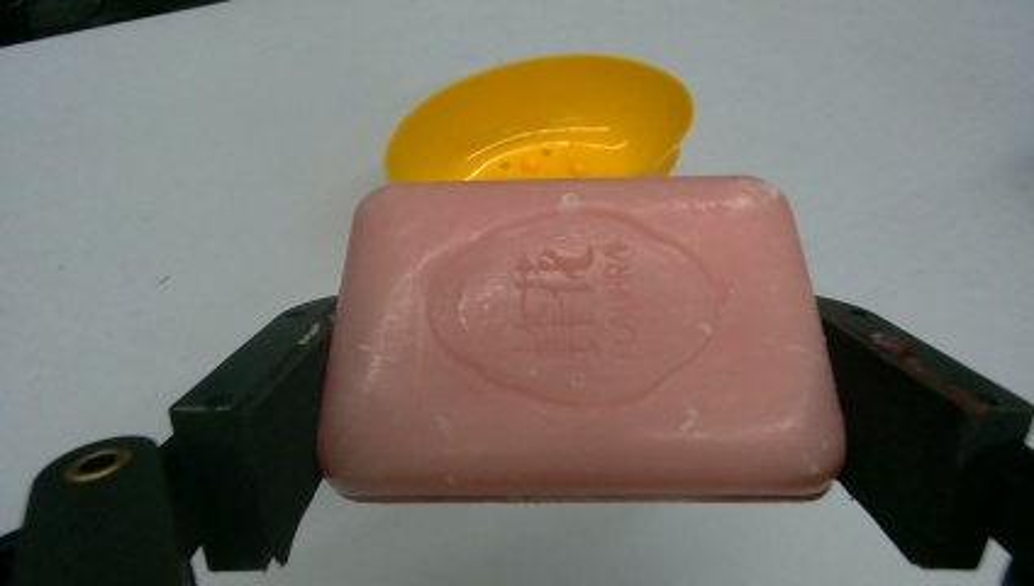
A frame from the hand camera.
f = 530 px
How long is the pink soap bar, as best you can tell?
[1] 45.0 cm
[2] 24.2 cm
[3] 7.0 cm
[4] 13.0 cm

3

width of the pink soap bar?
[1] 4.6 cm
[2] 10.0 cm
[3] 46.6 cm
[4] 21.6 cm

1

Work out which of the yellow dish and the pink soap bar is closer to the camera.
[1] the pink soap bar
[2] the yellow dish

1

